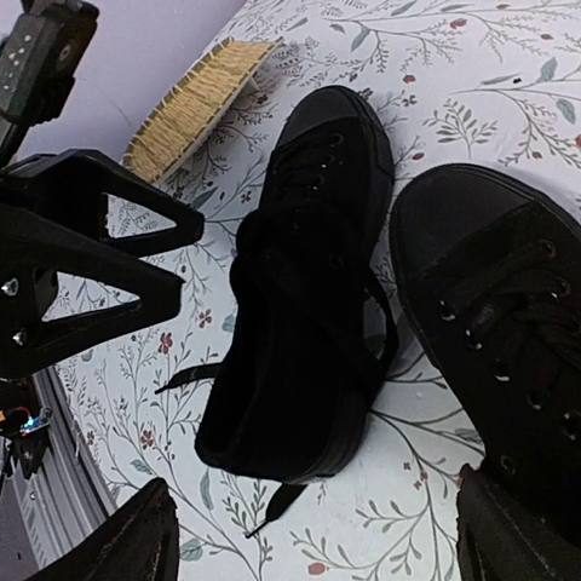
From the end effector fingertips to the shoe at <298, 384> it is 7.2 cm.
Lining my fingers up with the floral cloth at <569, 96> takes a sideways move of 15.6 cm right.
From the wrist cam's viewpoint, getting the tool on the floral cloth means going up.
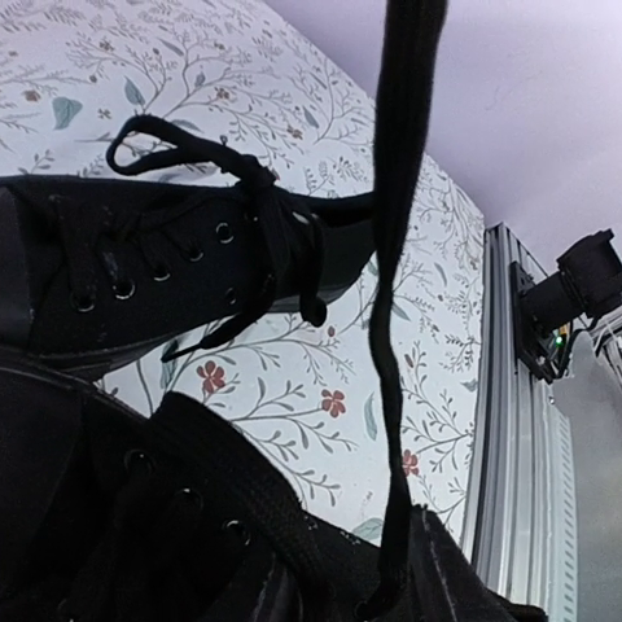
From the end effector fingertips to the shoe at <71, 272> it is 11.7 cm.
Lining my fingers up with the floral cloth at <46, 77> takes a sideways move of 19.4 cm left.
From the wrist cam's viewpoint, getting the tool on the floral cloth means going up.
